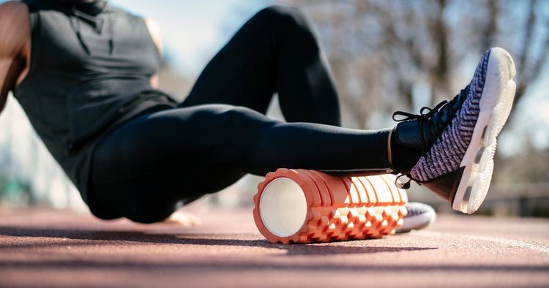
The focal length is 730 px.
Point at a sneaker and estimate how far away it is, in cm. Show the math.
Position in the image: (462, 134)
Edges: (434, 192), (503, 49)
Size in pixels = √((503 − 434)² + (192 − 49)²) = 159 px
True size ≈ 27.5 cm
Depth = focal length × true size ÷ size in pixels = 730 × 27.5 ÷ 159 = 126.3 cm
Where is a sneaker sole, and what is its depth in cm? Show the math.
Position in the image: (487, 132)
Edges: (466, 213), (507, 52)
Size in pixels = √((507 − 466)² + (213 − 52)²) = 166 px
True size ≈ 28.5 cm
Depth = focal length × true size ÷ size in pixels = 730 × 28.5 ÷ 166 = 125.3 cm
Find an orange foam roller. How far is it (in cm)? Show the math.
Position in the image: (326, 206)
Edges: (255, 206), (402, 206)
Size in pixels = 402 − 255 = 147 px
True size ≈ 28.8 cm
Depth = focal length × true size ÷ size in pixels = 730 × 28.8 ÷ 147 = 143.0 cm
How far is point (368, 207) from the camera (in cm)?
146.7
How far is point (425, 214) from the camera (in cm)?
175.9
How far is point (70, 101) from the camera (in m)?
1.626
